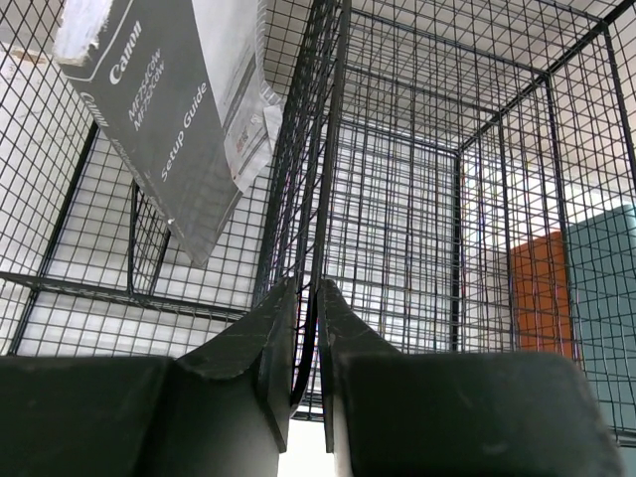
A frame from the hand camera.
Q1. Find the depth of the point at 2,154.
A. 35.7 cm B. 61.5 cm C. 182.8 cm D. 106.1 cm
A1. A

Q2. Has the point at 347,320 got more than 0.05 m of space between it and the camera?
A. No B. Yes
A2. B

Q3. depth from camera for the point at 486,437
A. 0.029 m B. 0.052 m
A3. A

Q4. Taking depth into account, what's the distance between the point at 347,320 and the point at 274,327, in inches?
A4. 0.7 in

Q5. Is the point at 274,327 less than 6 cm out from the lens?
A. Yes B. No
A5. B

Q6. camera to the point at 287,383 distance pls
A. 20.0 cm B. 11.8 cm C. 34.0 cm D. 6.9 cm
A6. B

